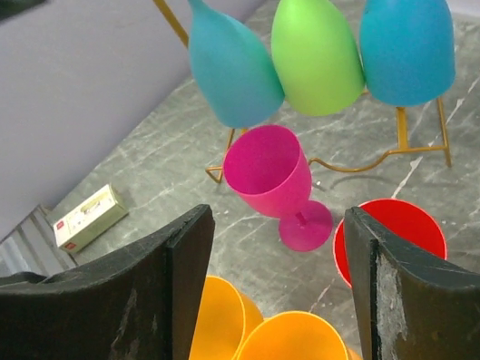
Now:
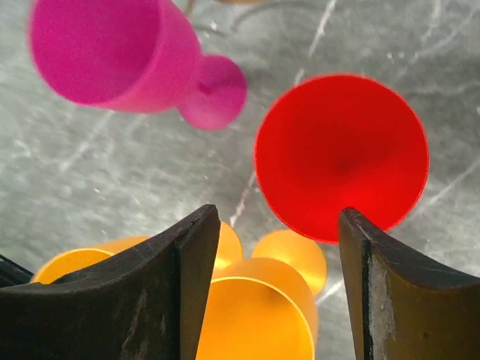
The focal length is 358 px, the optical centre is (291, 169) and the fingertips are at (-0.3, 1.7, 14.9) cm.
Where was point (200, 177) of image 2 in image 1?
[281, 285]
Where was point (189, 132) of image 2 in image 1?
[281, 250]
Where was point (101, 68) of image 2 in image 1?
[249, 184]
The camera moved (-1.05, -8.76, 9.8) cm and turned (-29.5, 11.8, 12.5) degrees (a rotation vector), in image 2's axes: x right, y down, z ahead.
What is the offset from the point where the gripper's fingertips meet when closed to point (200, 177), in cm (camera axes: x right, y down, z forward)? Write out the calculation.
Same point in image 1: (281, 285)
Lens distortion: small
Without the rotation = (281, 285) rotated by (29.5, -11.8, -12.5) degrees = (211, 105)
Parallax in y = 105 - 177 = -72 px
Pixels from centre = 105 - 169 = -64 px
Depth = (focal length * move down - pixels from centre * move ahead) / parallax = (358 * (-8.76) - (-64) * 9.8) / (-72) = (-3136.08 - (-627.2)) / (-72) = -2508.88 / (-72) = 34.8 cm
Right of the camera = (x - centre x) * depth / focal length = (200 - 291) * 34.8 / 358 = -8.8 cm
Down from the camera = (y - centre y) * depth / focal length = (177 - 169) * 34.8 / 358 = 0.8 cm
Offset = (right, down, depth) - fingertips = (-8.8, 0.8, 34.8) - (-0.3, 1.7, 14.9) = (-8.5, -0.9, 19.9) cm
Between the fingers? no
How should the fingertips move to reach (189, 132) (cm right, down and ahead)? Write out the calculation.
Same point in image 1: (281, 250)
Lens distortion: small
Without the rotation = (281, 250) rotated by (29.5, -11.8, -12.5) degrees = (202, 71)
Parallax in y = 71 - 132 = -61 px
Pixels from centre = 71 - 169 = -98 px
Depth = (focal length * move down - pixels from centre * move ahead) / parallax = (358 * (-8.76) - (-98) * 9.8) / (-61) = (-3136.08 - (-960.4)) / (-61) = -2175.68 / (-61) = 35.7 cm
Right of the camera = (x - centre x) * depth / focal length = (189 - 291) * 35.7 / 358 = -10.2 cm
Down from the camera = (y - centre y) * depth / focal length = (132 - 169) * 35.7 / 358 = -3.7 cm
Offset = (right, down, depth) - fingertips = (-10.2, -3.7, 35.7) - (-0.3, 1.7, 14.9) = (-9.9, -5.4, 20.8) cm
Between the fingers? no
